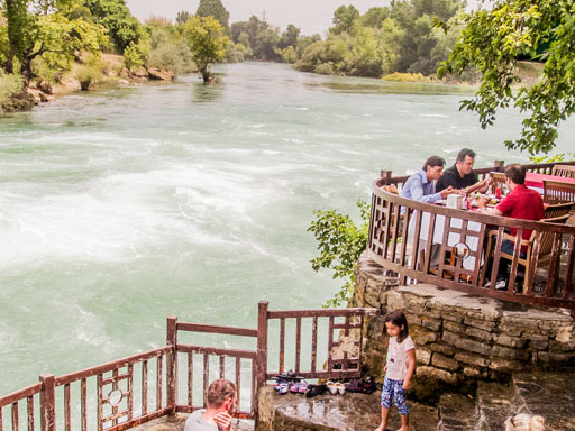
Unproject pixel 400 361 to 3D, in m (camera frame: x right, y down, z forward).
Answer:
(1.04, 1.35, 6.06)

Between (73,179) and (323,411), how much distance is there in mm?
17657

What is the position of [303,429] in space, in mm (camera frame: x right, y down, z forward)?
(163, 2144, 6575)

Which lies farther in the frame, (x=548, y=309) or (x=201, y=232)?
(x=201, y=232)

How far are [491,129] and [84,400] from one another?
35.0m

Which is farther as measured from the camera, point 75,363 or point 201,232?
point 201,232

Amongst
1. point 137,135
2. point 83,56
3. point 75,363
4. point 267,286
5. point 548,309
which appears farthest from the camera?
point 83,56

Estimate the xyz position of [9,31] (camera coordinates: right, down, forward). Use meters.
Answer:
(-16.79, -11.01, 41.90)

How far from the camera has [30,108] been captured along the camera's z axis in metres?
39.2

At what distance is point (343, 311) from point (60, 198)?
15074 millimetres

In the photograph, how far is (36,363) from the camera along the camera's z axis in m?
11.0

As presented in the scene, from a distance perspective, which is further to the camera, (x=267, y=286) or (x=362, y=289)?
(x=267, y=286)

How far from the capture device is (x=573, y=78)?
743 cm

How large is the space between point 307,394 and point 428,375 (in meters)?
1.31

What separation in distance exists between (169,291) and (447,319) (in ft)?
27.2

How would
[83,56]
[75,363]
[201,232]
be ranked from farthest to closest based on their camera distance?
[83,56]
[201,232]
[75,363]

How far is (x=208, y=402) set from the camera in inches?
159

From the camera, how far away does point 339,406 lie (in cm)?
690

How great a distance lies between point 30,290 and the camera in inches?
539

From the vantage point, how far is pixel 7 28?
42.2m

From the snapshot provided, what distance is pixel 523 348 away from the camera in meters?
6.55

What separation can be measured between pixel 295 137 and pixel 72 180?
13.3 m

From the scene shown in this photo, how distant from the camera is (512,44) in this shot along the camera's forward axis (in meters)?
7.32
